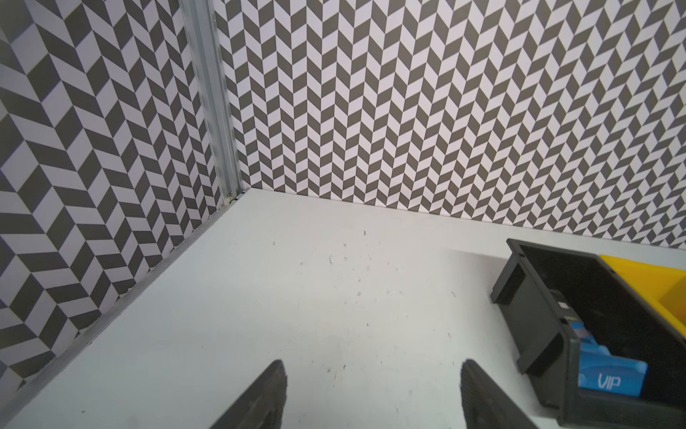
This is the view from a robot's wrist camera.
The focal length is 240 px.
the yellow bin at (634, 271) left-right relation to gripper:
right
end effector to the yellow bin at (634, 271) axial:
7 inches
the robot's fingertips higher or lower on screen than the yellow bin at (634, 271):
lower
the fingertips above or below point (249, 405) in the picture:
above
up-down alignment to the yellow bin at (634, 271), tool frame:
4 inches down
